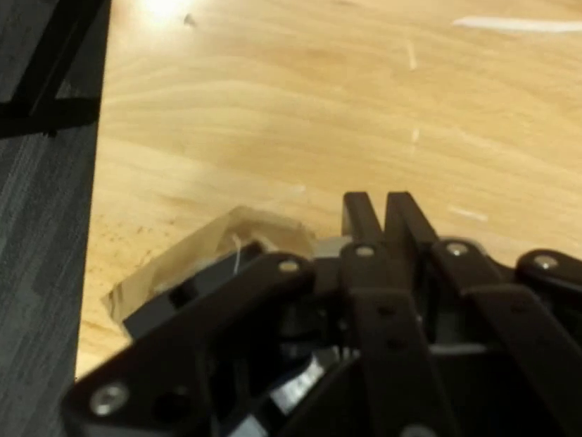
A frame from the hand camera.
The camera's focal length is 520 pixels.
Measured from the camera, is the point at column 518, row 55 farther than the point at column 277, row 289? yes
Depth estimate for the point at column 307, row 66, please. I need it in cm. approx. 23.7 cm
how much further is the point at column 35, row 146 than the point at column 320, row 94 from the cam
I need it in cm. approx. 103.3 cm
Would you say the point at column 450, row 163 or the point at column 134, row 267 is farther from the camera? the point at column 134, row 267
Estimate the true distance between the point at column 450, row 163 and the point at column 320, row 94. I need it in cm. approx. 6.8 cm
